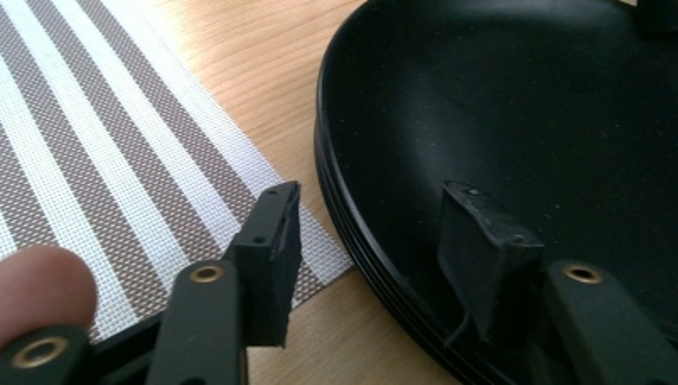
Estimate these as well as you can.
depth of the point at 538,53
Answer in a sentence.
Relative to the camera, the point at 538,53 sits at a depth of 19.5 centimetres.
camera to the top plate seen at 503,115 distance pls
Answer in a sentence.
From the look of it, the top plate seen at 503,115 is 17.4 centimetres from the camera.
Looking at this photo, what's the depth of the point at 528,80? Answer in a sentence.
The point at 528,80 lies at roughly 18.8 centimetres from the camera.
10 centimetres — is the point at 388,71 closer than that to the camera? Return a boolean.
false
What's the distance to the point at 495,110 from the camera position? Answer in a sentence.
From the look of it, the point at 495,110 is 17.5 centimetres from the camera.
